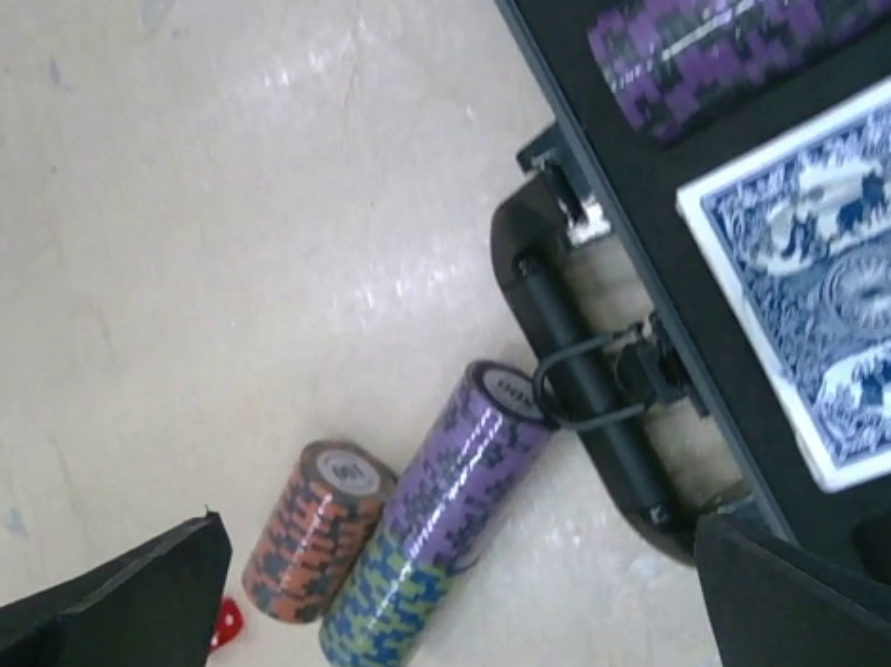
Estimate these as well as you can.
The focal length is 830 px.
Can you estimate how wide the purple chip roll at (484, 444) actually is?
approx. 34 mm

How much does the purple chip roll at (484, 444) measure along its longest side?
approx. 77 mm

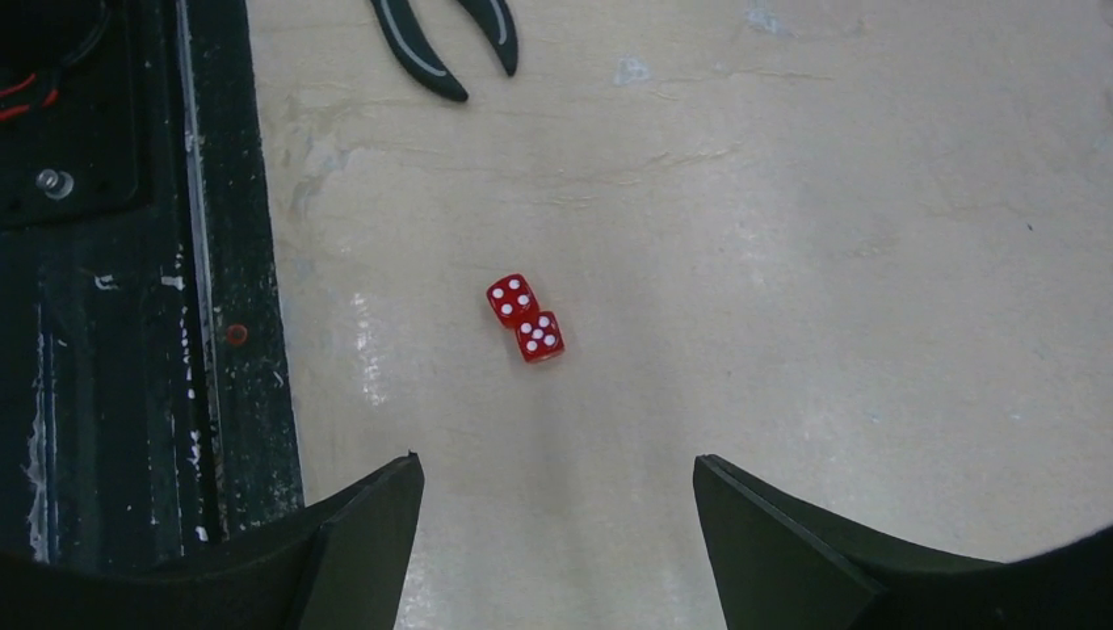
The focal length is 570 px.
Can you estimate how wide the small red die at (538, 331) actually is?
approx. 18 mm

